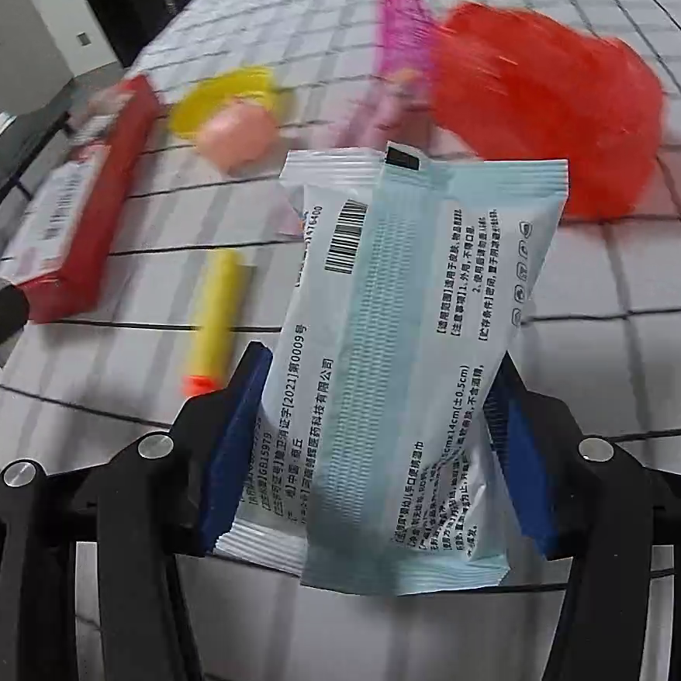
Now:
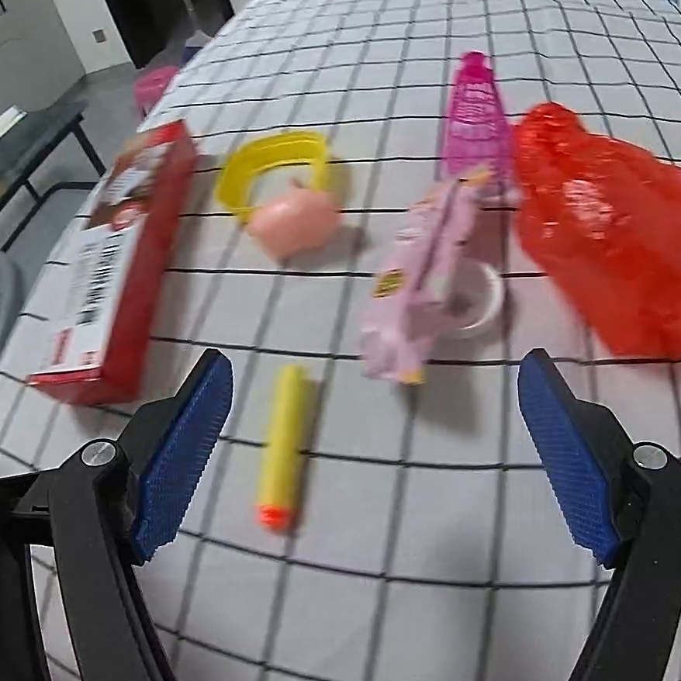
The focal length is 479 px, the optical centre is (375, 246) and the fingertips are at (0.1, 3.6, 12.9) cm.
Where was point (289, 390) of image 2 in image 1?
[221, 270]
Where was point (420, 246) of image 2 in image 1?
[342, 130]
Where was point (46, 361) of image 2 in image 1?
[14, 275]
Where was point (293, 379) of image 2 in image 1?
[226, 264]
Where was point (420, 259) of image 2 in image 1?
[340, 139]
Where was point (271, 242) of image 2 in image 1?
[215, 156]
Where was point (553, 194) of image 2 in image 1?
[469, 71]
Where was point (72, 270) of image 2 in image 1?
[41, 203]
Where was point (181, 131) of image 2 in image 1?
[144, 84]
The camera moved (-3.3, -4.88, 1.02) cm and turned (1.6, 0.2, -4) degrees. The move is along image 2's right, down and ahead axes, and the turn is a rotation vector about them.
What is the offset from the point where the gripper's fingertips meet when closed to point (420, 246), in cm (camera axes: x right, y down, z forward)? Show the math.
In image 1: (342, 130)
Lens distortion: small
Corrected for the turn = (342, 130) rotated by (-1.6, -0.2, 4) degrees = (348, 142)
Parallax in y = 142 − 246 = -104 px
Pixels from centre = 142 − 246 = -104 px
Depth = (focal length × move down − pixels from centre × move ahead) ÷ parallax = (479 × (-4.88) − (-104) × 1.02) ÷ (-104) = (-2337.52 − (-106.08)) ÷ (-104) = -2231.44 ÷ (-104) = 21.5 cm
Right of the camera = (x − centre x) × depth ÷ focal length = (420 − 375) × 21.5 ÷ 479 = 2.0 cm
Down from the camera = (y − centre y) × depth ÷ focal length = (246 − 246) × 21.5 ÷ 479 = 0.0 cm
Offset = (right, down, depth) − fingertips = (2.0, 0.0, 21.5) − (0.1, 3.6, 12.9) = (1.9, -3.6, 8.6) cm
Between the fingers? no
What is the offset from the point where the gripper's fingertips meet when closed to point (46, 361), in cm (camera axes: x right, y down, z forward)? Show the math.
In image 1: (14, 275)
Lens distortion: too large to triangulate
Depth by eye ≈ 19.1 cm
Right of the camera ≈ -16.4 cm
Down from the camera ≈ 5.7 cm
Offset = (right, down, depth) − fingertips = (-16.4, 5.7, 19.1) − (0.1, 3.6, 12.9) = (-16.5, 2.1, 6.2) cm
Between the fingers? no
